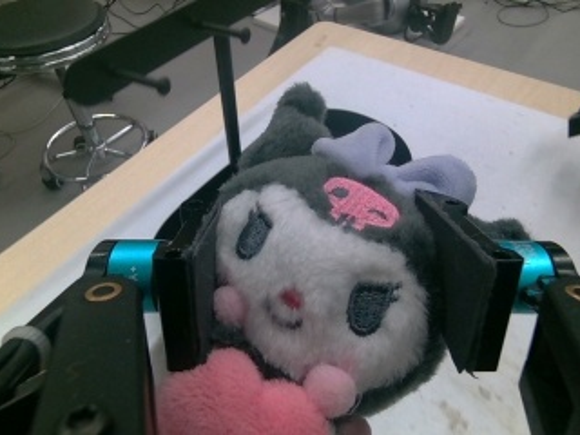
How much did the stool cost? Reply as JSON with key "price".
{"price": "can't tell from the photo"}
distance camera the spot at (285, 231)
0.092 meters.
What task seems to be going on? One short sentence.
The gripper seems to be grasping a plush toy by its head.
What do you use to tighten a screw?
A screwdriver
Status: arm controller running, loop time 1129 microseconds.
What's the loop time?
1129 microseconds
Please compare the spot at (501, 140) and the small plush toy @ (318, 263) and say which is nearer to the camera.
The small plush toy @ (318, 263).
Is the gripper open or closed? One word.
Closed
